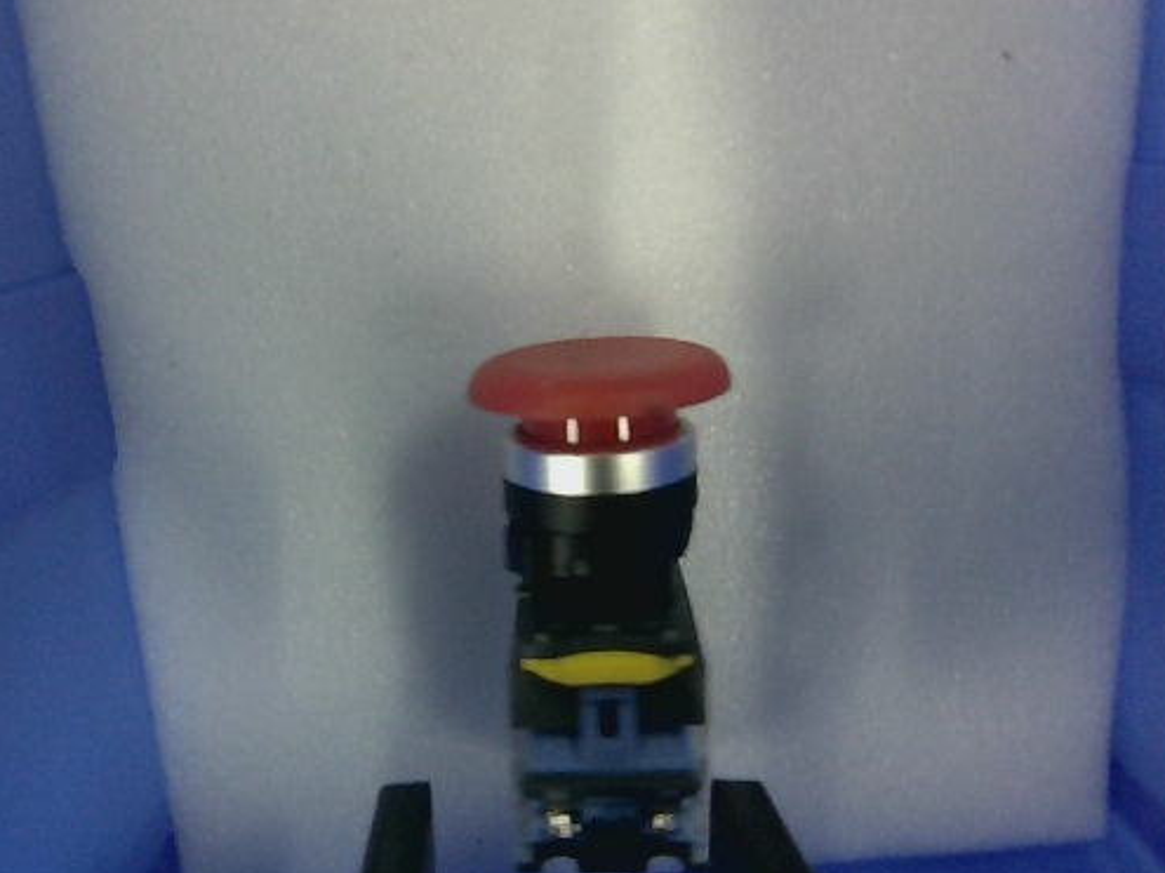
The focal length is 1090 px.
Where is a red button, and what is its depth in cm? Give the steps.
Location: (587, 394)
Edges: (469, 394), (719, 394)
Apparent span = 719 - 469 = 250 px
Actual span ≈ 3.7 cm
Depth = focal length · actual span / apparent span = 1090 · 3.7 / 250 = 16.1 cm
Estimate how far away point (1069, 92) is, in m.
0.168
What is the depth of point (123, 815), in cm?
19.0
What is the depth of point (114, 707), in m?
0.188
